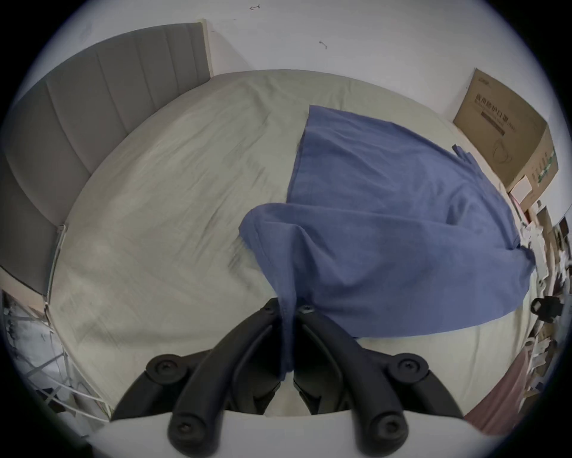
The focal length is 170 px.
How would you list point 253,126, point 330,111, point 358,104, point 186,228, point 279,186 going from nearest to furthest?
point 186,228, point 279,186, point 253,126, point 330,111, point 358,104

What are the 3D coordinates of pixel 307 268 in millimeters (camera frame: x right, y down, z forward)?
(16, 31, 131)

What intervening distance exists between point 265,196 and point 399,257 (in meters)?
0.15

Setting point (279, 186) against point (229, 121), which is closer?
point (279, 186)

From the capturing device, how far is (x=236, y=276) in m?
0.13

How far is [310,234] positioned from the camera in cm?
15.1

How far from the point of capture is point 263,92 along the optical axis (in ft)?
1.15

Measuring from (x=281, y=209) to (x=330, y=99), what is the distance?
369 millimetres

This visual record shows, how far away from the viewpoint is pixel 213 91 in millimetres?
398

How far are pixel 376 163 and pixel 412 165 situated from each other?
8.1cm

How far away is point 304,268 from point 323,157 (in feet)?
0.48

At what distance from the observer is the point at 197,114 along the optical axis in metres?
0.29

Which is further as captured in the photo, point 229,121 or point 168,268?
point 229,121

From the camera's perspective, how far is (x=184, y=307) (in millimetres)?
116

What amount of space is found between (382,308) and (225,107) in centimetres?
44.5

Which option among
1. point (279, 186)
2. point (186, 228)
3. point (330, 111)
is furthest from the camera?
point (330, 111)

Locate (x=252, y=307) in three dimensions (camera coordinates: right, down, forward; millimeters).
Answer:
(-26, 60, 121)

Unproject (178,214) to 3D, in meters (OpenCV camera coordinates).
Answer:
(-0.118, -0.017, 0.160)

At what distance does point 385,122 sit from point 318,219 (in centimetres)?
29.9

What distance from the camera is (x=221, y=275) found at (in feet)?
0.43

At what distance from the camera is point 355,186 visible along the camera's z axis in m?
0.18

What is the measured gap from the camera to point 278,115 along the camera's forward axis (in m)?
0.27

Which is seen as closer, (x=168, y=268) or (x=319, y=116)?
(x=168, y=268)
